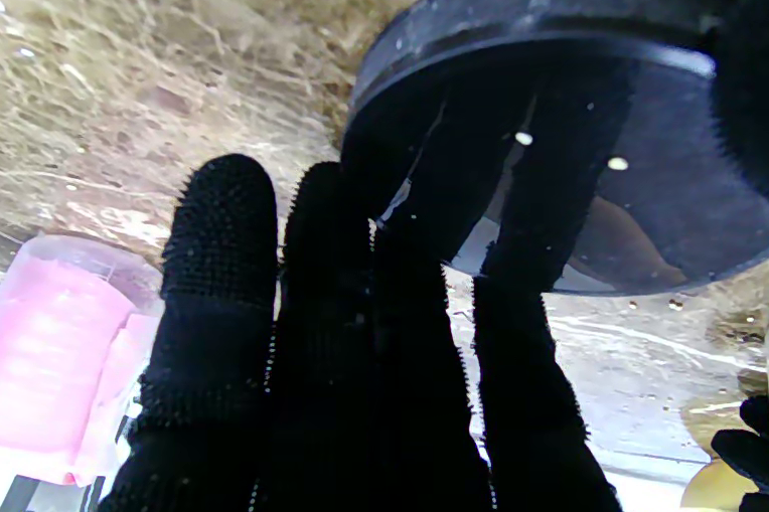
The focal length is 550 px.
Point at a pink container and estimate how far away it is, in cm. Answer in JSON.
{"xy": [28, 406], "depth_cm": 18.2}
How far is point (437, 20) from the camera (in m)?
0.077
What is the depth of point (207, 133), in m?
0.129
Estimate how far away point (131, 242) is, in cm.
20.6
